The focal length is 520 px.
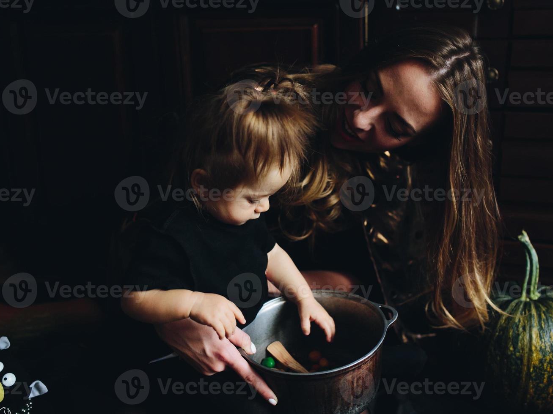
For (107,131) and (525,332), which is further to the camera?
(107,131)

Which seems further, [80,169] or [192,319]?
[80,169]

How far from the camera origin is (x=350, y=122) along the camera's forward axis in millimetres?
1033

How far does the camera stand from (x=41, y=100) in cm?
139

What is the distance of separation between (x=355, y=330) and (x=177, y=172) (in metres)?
0.44

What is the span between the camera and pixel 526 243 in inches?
43.8

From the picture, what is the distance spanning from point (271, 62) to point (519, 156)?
0.66 m

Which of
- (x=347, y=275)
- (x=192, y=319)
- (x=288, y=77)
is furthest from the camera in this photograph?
(x=347, y=275)

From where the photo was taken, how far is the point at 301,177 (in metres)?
1.16

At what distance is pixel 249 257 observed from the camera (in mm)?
938

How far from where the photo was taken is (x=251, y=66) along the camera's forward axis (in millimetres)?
1116

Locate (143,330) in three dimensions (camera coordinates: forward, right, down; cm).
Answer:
(109, -28, 26)

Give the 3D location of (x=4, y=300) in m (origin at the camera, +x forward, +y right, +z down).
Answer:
(1.15, -0.60, 0.21)

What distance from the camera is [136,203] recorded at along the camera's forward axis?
3.79 feet

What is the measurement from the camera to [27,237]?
4.68 feet

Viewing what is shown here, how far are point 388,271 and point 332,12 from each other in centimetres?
64

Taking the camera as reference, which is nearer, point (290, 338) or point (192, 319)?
point (192, 319)

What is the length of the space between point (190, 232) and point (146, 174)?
383 millimetres

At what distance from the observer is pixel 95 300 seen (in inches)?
47.3

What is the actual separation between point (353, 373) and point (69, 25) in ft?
3.64

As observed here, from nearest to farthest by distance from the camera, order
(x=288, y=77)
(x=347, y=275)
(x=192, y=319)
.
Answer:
(x=192, y=319), (x=288, y=77), (x=347, y=275)

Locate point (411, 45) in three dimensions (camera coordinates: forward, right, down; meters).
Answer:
(1.01, 0.26, -0.31)

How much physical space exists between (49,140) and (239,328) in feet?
2.80
